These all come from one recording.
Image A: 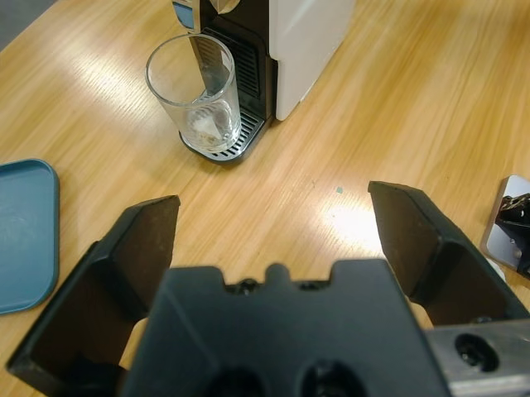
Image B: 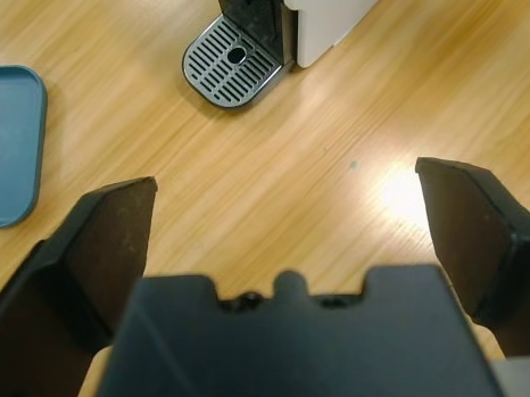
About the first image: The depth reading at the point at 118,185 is 28.7cm.
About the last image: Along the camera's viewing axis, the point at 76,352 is 8.6cm out.
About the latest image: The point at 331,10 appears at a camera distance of 29.3cm.
